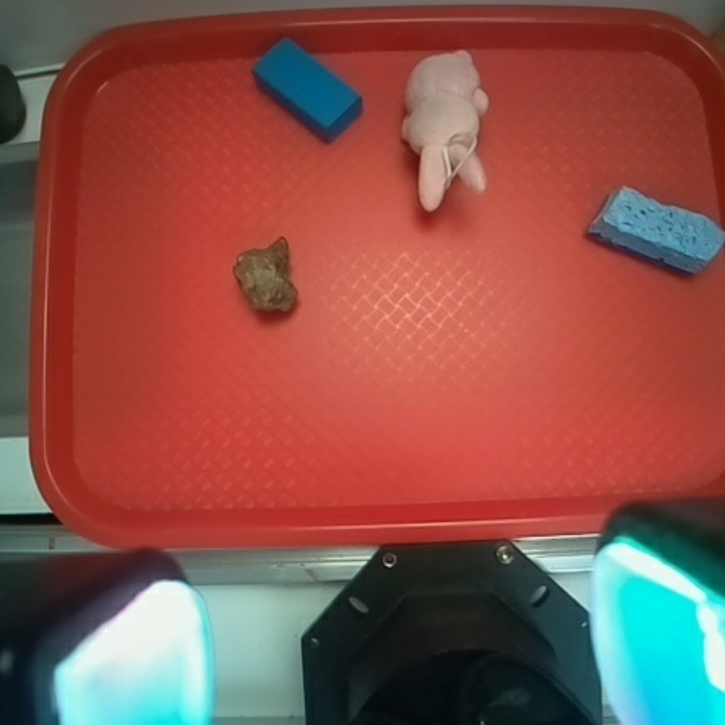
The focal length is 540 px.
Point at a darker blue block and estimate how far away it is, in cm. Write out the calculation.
Pixel: (305, 88)
Edges: (265, 54), (350, 124)
Span in the image = sqrt((350 - 265)^2 + (124 - 54)^2) = 110 px
Real span ≈ 6.6 cm
Distance = focal length * real span / span in the image = 540 * 6.6 / 110 = 32.4 cm
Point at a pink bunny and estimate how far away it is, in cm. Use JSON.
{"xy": [443, 122], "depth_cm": 28.6}
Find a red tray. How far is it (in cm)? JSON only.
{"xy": [399, 500], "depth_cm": 29.9}
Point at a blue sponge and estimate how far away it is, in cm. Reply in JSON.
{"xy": [657, 229], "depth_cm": 29.4}
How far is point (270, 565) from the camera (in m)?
0.301
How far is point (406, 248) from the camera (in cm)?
31.2
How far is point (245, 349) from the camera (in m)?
0.304
